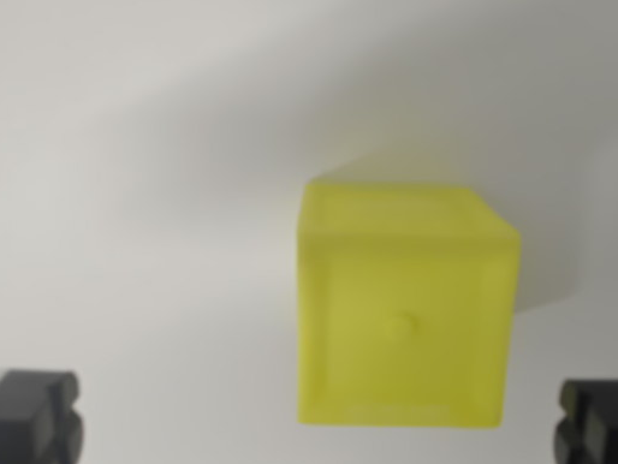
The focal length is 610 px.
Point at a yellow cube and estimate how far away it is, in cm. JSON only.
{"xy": [409, 265], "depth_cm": 14.2}
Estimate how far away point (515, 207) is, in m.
0.193
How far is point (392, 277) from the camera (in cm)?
14.3
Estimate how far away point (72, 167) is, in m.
0.190
